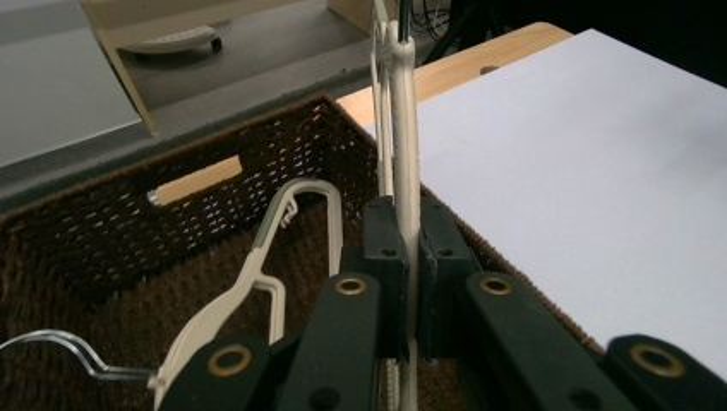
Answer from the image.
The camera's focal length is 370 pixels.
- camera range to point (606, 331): 0.326 m
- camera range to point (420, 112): 0.522 m
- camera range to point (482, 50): 0.676 m
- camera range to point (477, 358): 0.072 m
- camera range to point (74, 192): 0.259 m
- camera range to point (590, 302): 0.344 m
